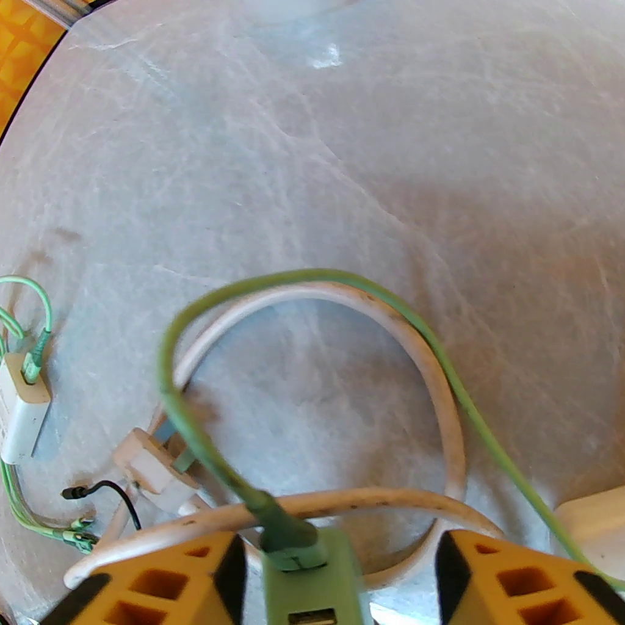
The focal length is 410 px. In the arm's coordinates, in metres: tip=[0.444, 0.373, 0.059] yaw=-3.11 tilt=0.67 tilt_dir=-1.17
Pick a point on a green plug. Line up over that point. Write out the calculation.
Green plug: pixel (309, 586)
Where the gripper would land: (376, 487)
Gap right in the picture ≈ -0.009 m
Gap up in the picture ≈ -0.017 m
Picture right, in the arm's axes = (cos(yaw), sin(yaw)) = (cos(-3.11), sin(-3.11)) = (-1.000, -0.032)
Picture up, in the arm's axes = (-sin(yaw), cos(yaw)) = (0.032, -1.000)
Move = gap right · picture right + gap up · picture up = -0.009 · (-1.000, -0.032) + (-0.017) · (0.032, -1.000) = (0.008, 0.017) m
Goal = tip + move = (0.444, 0.373) + (0.008, 0.017) = (0.452, 0.390) m
Distance to move = √(0.008² + 0.017²) = 0.019 m
Lined up before the move (within 0.02 m)? 0.019 < 0.02, so yes
